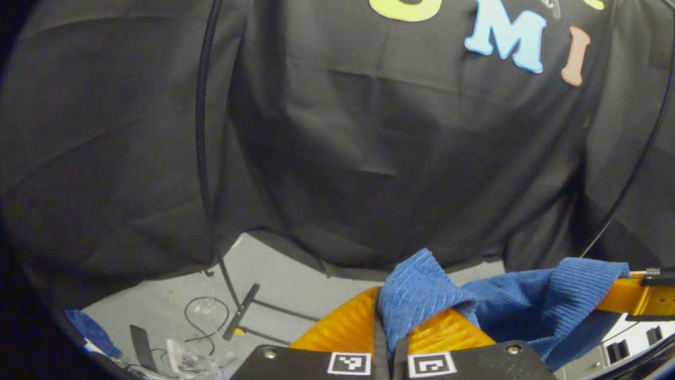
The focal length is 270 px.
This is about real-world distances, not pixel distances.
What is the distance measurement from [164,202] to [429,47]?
1.162 metres

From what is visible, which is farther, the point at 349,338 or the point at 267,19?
the point at 267,19

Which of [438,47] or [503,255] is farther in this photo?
[503,255]

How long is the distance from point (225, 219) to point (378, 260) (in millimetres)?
745

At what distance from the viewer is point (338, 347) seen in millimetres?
81

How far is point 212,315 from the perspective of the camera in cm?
99.7

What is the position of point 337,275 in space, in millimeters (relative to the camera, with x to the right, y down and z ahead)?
(-14, 462, 1218)

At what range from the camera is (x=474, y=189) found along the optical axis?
0.873m

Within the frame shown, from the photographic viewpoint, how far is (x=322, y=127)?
0.902m

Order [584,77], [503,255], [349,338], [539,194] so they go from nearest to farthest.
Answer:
[349,338] < [584,77] < [539,194] < [503,255]

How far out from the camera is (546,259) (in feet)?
3.427

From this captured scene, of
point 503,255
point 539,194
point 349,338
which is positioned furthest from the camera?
point 503,255

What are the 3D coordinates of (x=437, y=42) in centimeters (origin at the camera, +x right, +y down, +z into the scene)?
(30.3, -52.3, 68.0)

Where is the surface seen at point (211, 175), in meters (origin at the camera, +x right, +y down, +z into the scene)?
(-0.528, -0.046, 1.035)

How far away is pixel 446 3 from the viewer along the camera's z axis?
0.596 m

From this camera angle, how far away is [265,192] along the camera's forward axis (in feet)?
3.757

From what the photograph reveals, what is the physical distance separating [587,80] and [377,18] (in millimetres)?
818

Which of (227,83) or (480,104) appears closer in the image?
(480,104)

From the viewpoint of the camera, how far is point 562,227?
36.96 inches

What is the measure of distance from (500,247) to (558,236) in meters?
0.325

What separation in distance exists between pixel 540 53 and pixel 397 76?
52.3 centimetres

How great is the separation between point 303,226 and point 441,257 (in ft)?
2.080

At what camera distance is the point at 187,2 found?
64.1 centimetres
